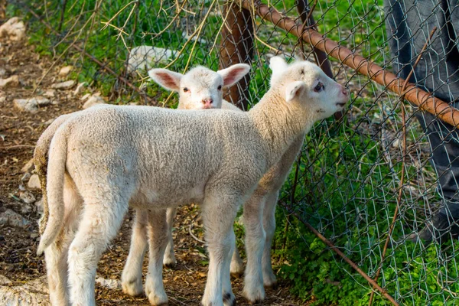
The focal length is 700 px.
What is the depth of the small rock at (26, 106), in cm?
713.7
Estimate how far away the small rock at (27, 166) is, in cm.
586.7
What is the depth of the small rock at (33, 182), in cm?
562.9
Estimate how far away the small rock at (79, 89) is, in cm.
753.5
